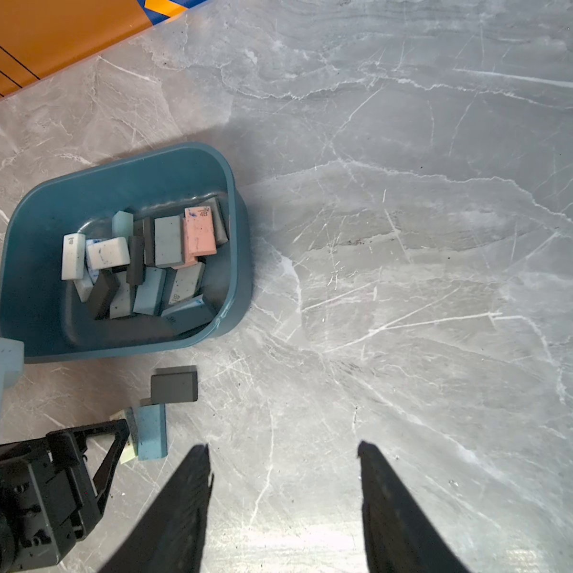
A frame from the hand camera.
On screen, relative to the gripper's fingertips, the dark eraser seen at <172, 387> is higher.
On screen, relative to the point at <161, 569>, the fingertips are higher.
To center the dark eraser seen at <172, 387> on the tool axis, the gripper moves 0.107 metres left and 0.129 metres down.
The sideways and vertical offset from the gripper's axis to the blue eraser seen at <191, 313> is 0.088 metres left and 0.070 metres down.
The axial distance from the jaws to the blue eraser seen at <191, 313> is 0.189 metres.
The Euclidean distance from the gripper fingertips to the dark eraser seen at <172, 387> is 0.234 metres.
